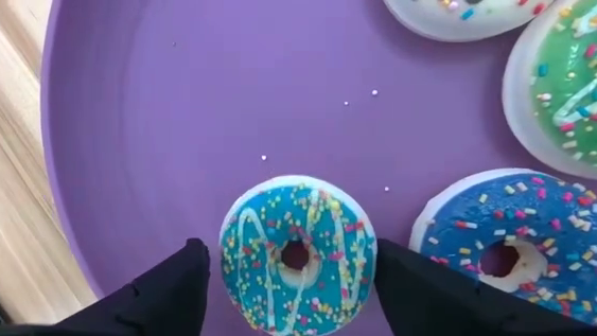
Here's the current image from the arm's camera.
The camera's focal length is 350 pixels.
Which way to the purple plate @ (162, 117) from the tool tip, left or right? left
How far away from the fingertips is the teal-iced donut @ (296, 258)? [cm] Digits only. 0.6
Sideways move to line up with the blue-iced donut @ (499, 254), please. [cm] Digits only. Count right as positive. 5.4
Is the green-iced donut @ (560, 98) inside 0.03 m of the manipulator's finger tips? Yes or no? no
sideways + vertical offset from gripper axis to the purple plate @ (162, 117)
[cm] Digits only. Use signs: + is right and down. -4.3, -4.0
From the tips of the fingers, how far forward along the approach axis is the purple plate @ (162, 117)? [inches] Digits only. 0.7
